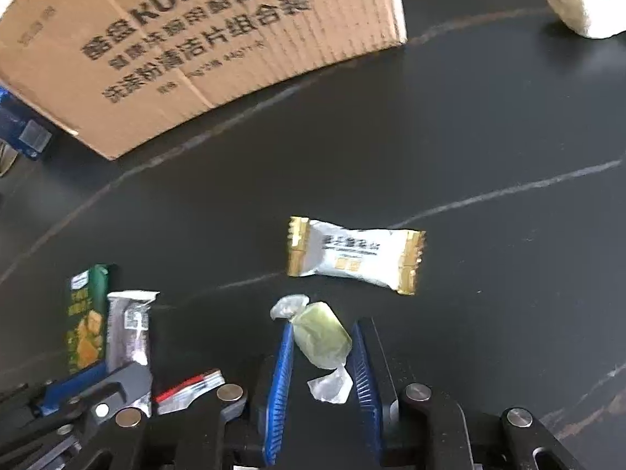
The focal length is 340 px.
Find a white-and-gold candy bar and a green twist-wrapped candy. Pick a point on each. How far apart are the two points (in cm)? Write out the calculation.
White-and-gold candy bar: at (354, 254), depth ≈ 13.7 cm
Green twist-wrapped candy: at (321, 339), depth ≈ 12.8 cm
Gap in the image plane ≈ 3.6 cm
Depth gap = 13.7 − 12.8 = 0.9 cm
Distance = √(gap in the image plane² + depth gap²) = √(3.6² + 0.9²) = 3.7 cm
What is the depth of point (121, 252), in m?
0.19
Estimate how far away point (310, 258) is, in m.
0.14
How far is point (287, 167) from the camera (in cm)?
17.4
